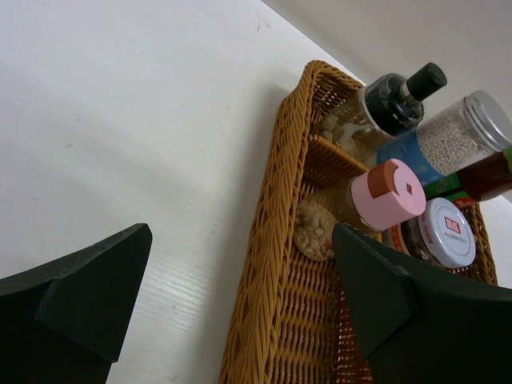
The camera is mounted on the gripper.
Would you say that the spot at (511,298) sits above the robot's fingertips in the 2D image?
No.
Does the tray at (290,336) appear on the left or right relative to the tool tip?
I'm going with right.
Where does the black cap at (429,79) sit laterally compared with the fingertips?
It comes to 6.2 inches to the right.
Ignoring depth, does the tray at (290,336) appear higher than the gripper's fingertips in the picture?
No.
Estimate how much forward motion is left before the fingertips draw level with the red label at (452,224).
Something like 2.8 inches.
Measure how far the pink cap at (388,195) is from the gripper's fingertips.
4.9 inches away.
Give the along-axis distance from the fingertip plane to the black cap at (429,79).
About 6.3 inches, forward only.
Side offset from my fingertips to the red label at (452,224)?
Should be 7.2 inches to the right.
